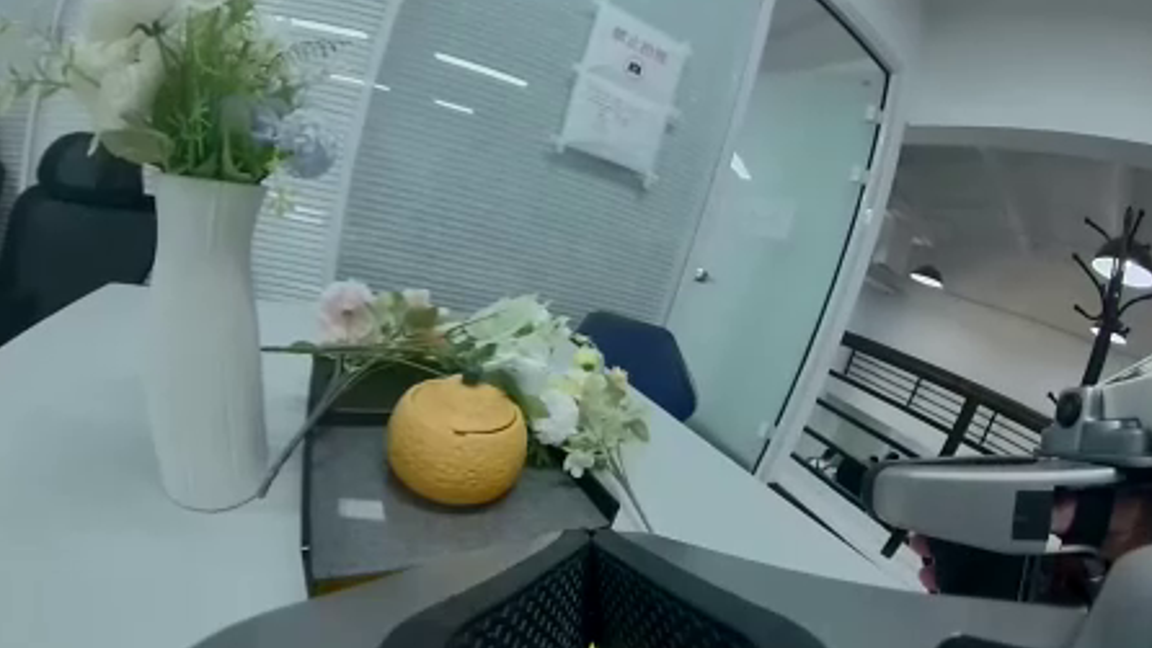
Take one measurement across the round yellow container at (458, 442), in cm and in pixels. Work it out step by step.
Real span ≈ 8.5 cm
Edge pixels: (458, 375), (458, 507)
Apparent span = 507 − 375 = 132 px
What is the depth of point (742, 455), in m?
2.02
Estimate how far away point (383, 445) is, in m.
0.27
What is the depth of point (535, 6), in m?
0.90
